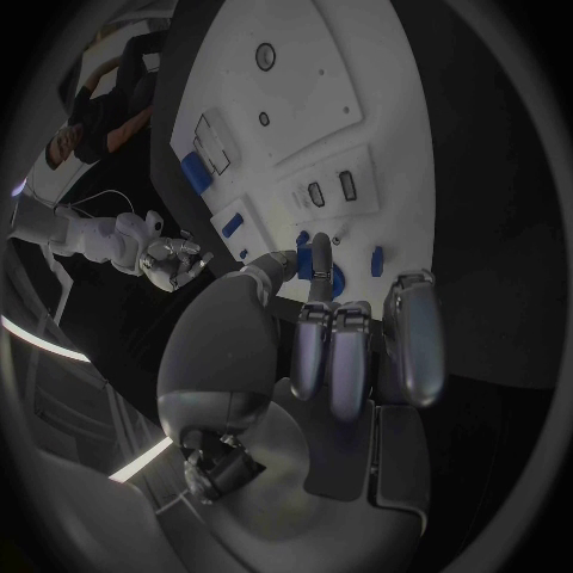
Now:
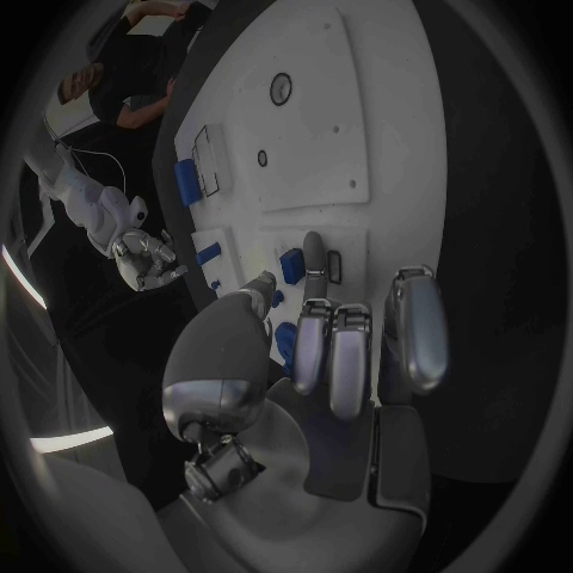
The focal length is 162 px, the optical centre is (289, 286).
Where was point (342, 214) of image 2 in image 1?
[343, 139]
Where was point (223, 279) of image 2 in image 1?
[250, 246]
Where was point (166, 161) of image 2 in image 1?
[166, 168]
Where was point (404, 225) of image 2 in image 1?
[396, 130]
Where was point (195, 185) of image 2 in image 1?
[203, 172]
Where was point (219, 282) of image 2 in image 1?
[246, 250]
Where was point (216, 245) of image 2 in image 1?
[237, 216]
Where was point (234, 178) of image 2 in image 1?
[241, 148]
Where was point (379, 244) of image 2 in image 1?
[380, 153]
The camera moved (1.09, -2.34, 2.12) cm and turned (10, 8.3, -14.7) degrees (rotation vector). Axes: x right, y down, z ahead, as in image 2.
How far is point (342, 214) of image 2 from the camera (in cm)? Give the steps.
Same point in image 1: (343, 139)
Lens distortion: too large to triangulate
Depth ≈ 11.6 cm
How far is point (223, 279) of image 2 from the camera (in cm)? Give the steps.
Same point in image 1: (250, 246)
Lens distortion: too large to triangulate
Depth ≈ 27.5 cm
